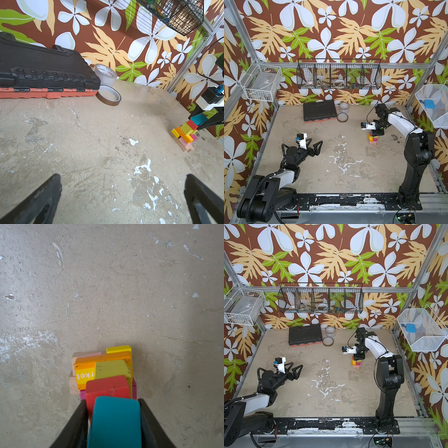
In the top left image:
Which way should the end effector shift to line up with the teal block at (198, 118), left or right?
right
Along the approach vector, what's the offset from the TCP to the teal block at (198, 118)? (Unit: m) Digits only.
0.275
